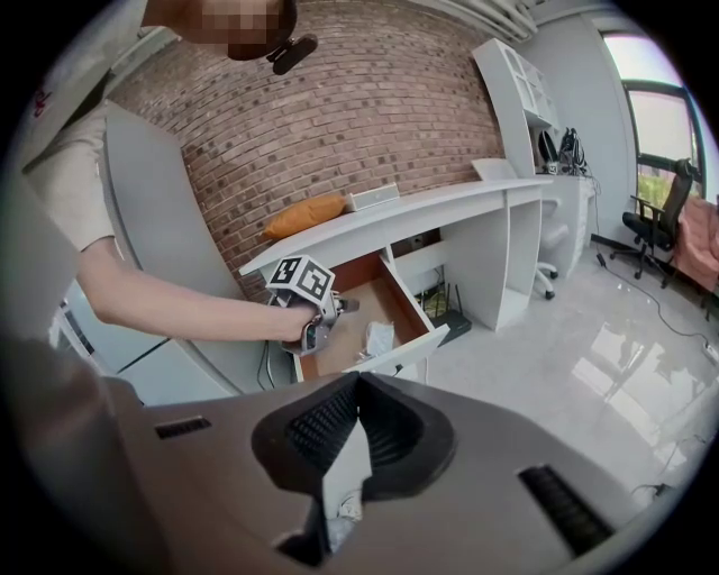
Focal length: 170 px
Prompt: Please identify which of the drawer floor at x=388, y=302 and the orange cushion at x=305, y=213 is nearest the camera. Return JSON.
Response: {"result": "drawer floor"}

Prompt: Please identify which of the spot at x=361, y=219 and the packet at x=379, y=336 is nearest the camera. Return JSON.
Response: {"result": "spot at x=361, y=219"}

Prompt: Please identify which of the spot at x=420, y=272 and the spot at x=460, y=349 is nearest the camera. Return JSON.
Response: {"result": "spot at x=460, y=349"}

Prompt: Say the depth of the spot at x=242, y=259. Report lengths in mm. No need to be exact. Return JSON.
Response: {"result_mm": 801}

Prompt: Is the camera more than 400 millimetres away from the spot at x=292, y=233? Return JSON.
Response: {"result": true}

Prompt: Estimate, in the real 3D scene, the distance from the drawer floor at x=388, y=302 to the packet at x=379, y=336. Report lengths in mm. No need to be exact. Return JSON.
Response: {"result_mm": 122}

Prompt: how far away is the spot at x=470, y=367 from the camera in this shot
Report lengths in mm. No need to be exact. Return JSON.
Response: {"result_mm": 704}

